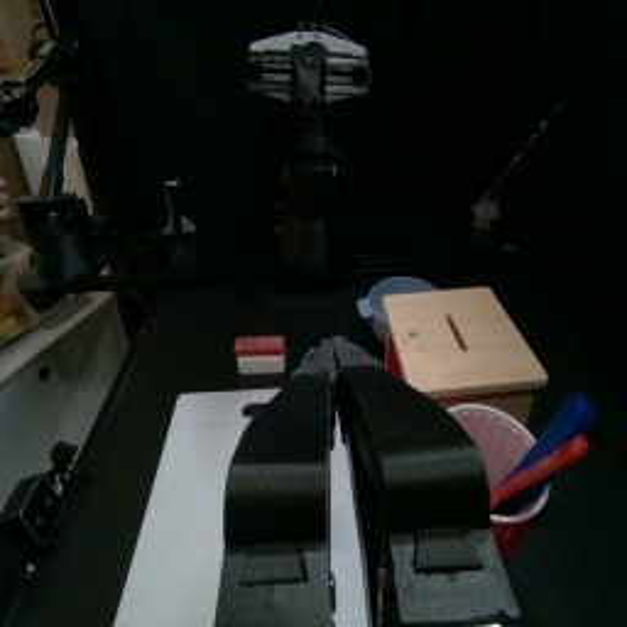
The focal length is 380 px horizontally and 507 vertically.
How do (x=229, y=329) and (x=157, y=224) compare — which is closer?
(x=229, y=329)

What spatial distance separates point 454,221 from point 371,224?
0.209 meters

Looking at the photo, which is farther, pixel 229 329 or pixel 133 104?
pixel 133 104

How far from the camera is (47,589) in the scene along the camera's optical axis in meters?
0.367

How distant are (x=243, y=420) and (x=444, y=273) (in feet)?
1.579

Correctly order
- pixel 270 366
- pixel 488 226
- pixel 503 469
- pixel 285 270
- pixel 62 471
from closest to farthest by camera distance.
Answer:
1. pixel 503 469
2. pixel 62 471
3. pixel 270 366
4. pixel 285 270
5. pixel 488 226

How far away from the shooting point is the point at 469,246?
862 mm

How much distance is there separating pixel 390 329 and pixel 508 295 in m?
0.373

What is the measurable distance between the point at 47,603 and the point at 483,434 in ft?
1.441

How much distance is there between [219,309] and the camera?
0.696 metres

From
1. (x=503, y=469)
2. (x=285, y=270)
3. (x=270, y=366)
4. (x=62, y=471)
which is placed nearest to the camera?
(x=503, y=469)

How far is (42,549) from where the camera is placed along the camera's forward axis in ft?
1.272

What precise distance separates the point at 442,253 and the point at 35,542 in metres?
0.771

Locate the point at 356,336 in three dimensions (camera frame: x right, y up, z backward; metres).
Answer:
(0.067, -0.028, -0.640)

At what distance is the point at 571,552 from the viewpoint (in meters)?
0.391

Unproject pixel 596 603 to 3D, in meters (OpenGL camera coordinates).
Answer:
(0.264, -0.204, -0.358)

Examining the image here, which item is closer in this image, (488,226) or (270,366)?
(270,366)

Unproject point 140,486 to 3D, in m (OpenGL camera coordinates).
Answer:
(-0.205, -0.151, -0.445)

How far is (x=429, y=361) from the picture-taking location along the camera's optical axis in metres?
0.432

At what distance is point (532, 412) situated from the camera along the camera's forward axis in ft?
1.715

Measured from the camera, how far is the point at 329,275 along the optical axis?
0.767 m

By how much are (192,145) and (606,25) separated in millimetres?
794

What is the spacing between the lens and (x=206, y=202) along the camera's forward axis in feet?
3.082
